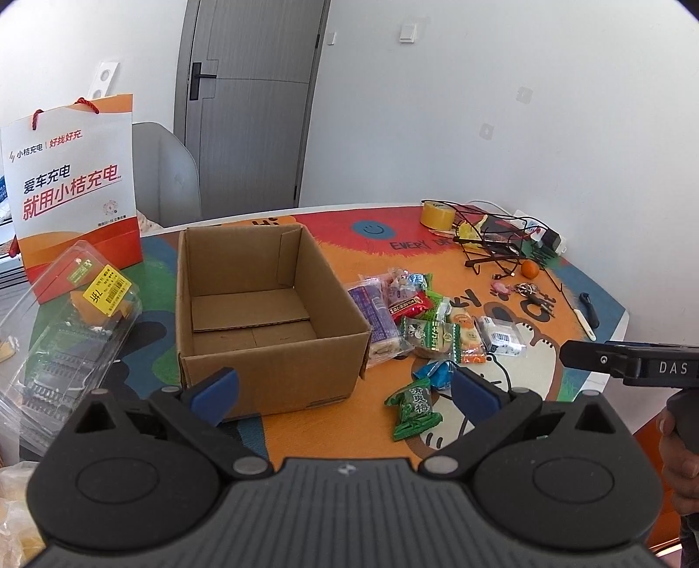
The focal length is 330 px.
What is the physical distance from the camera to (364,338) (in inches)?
10.16

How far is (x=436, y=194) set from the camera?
47.66 inches

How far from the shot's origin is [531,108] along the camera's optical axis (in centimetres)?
77.4

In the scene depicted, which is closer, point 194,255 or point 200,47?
point 194,255

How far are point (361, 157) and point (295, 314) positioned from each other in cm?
136.6

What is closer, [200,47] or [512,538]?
[512,538]

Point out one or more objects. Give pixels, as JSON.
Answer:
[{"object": "clear plastic container", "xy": [66, 323]}]

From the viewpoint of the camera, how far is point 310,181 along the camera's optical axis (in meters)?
2.058

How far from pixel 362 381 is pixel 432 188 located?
3.512ft

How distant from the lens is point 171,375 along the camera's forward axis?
0.975 feet

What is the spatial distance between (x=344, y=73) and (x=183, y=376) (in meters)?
1.820

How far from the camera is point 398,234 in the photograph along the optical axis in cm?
67.0

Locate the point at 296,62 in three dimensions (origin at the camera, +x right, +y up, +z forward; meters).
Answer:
(-0.305, 1.429, 1.630)

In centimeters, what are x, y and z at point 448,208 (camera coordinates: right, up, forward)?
(24.5, 20.5, 74.0)

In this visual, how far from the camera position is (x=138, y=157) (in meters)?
0.761

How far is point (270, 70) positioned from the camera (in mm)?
1584

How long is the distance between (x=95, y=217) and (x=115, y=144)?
0.105m

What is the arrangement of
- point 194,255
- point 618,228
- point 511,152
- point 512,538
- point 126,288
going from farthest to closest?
point 511,152
point 618,228
point 194,255
point 126,288
point 512,538
